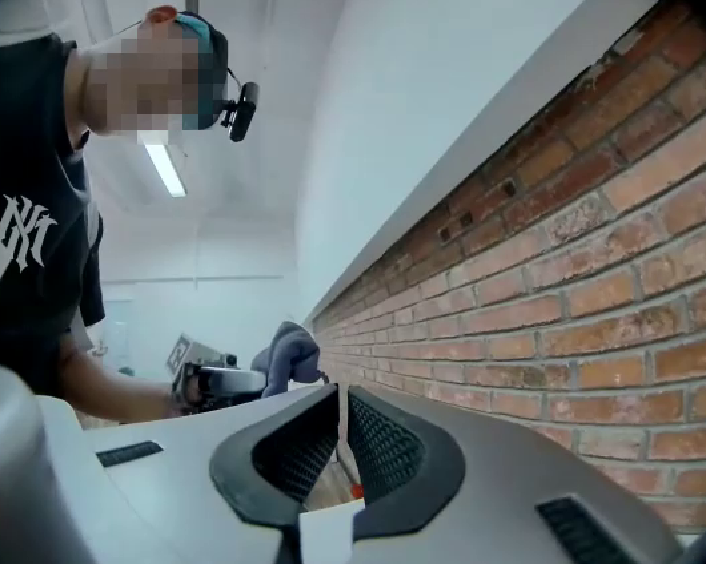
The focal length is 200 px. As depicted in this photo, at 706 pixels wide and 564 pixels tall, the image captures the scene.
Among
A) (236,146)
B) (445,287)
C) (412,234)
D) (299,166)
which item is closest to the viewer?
(445,287)

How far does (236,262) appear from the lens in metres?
2.607

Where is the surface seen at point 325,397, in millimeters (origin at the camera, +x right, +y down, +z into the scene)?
(-13, 57, 90)

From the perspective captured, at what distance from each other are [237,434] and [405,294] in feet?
2.189

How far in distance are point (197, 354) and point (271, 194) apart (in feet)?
9.589

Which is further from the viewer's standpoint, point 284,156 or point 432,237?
point 284,156

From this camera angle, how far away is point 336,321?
1500 mm

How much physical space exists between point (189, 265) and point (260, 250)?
3.462 feet

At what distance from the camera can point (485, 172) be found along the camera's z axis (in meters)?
0.365

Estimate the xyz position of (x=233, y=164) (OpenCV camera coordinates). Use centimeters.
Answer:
(-142.2, -144.1, 200.6)

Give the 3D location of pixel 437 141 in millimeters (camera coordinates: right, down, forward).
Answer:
(158, -259, 316)

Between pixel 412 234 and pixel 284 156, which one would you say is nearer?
pixel 412 234

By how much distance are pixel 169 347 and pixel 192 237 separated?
5.303ft

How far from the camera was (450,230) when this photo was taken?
47.9 cm

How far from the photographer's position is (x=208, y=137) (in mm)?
1585

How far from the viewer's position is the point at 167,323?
2026mm

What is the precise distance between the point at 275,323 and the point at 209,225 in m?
1.838

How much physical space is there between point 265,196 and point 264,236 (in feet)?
1.972

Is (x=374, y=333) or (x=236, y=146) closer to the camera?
(x=374, y=333)

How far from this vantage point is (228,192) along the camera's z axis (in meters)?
2.416

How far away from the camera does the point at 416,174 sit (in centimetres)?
38.5

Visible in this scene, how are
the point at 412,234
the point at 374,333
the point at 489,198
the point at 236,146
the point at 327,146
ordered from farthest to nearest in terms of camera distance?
the point at 236,146
the point at 327,146
the point at 374,333
the point at 412,234
the point at 489,198

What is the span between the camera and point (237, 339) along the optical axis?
91.72 inches
